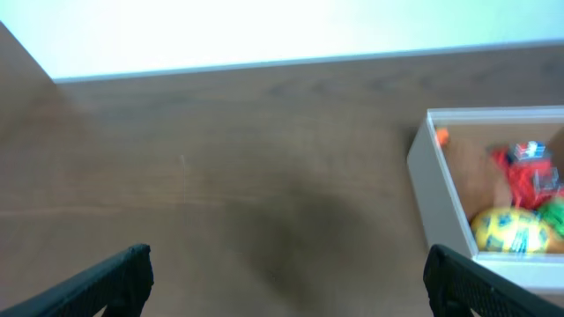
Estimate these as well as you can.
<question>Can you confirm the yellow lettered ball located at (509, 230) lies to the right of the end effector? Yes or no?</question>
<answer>yes</answer>
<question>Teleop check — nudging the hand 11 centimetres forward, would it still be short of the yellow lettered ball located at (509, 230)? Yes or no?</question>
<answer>yes</answer>
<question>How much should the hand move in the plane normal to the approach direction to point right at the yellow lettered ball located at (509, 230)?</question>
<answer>right: 21.8 centimetres and down: 10.9 centimetres</answer>
